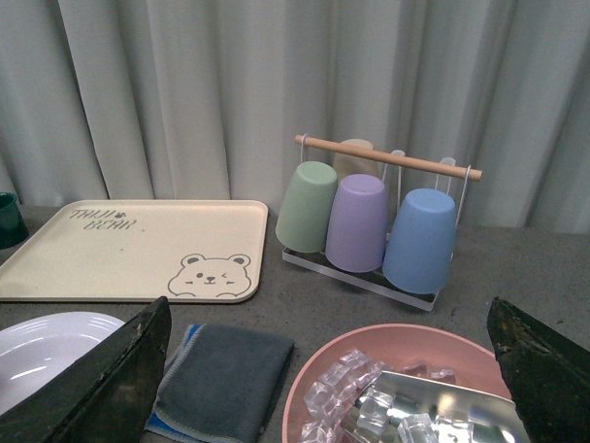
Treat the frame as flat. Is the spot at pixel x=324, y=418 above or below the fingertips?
below
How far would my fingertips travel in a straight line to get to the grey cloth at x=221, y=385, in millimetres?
329
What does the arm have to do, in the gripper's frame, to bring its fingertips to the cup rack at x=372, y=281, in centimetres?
right: 10.3, down: 26.6 and forward: 34.0
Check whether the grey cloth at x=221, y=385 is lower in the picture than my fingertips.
yes
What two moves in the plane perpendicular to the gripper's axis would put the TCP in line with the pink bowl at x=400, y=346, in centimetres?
right: 9.1 and down: 20.2
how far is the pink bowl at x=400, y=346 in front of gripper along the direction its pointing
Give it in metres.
0.168
